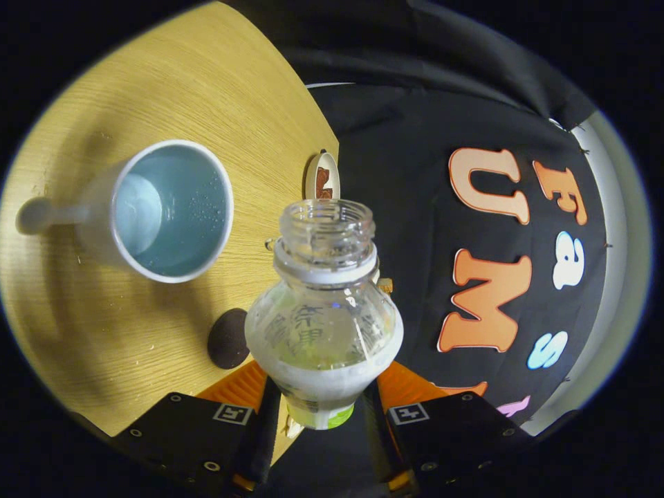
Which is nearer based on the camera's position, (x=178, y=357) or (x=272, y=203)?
(x=178, y=357)

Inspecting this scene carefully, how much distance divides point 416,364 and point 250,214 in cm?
64.4

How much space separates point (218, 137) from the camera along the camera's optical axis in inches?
8.19

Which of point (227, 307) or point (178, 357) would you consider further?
point (227, 307)

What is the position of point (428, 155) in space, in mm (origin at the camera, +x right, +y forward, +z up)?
(322, 648, 357)

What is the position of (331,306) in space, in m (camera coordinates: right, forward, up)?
(0.000, 0.077, -0.023)

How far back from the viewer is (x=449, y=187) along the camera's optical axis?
61.6 centimetres

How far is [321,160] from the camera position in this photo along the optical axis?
0.478 m

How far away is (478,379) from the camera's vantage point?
19.94 inches

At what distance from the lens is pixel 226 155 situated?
232 mm

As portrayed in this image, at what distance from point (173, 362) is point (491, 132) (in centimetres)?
112.8

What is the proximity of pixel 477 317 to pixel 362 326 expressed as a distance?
0.650 metres

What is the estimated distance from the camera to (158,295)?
0.158 m

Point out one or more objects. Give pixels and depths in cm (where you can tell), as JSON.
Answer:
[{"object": "white cup", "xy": [169, 211]}, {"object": "wooden counter", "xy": [103, 345]}, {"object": "dark round coaster", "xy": [227, 339], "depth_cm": 25.5}, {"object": "clear plastic bottle", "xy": [324, 310]}]

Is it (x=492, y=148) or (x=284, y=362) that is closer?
(x=284, y=362)

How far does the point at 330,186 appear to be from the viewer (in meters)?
0.558

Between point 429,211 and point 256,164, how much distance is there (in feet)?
1.679

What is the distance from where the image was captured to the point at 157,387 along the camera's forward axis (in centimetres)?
13.2
